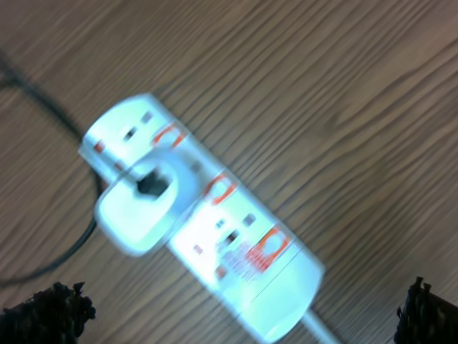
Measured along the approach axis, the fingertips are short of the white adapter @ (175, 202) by 11 cm.
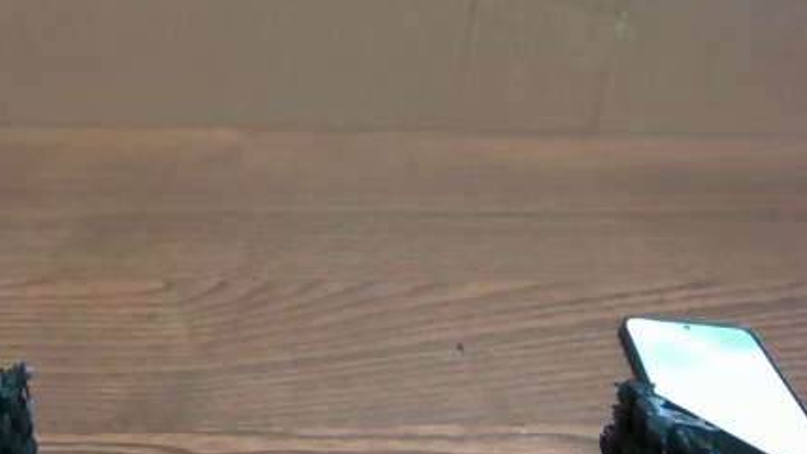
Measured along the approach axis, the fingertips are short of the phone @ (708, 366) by 19 cm.
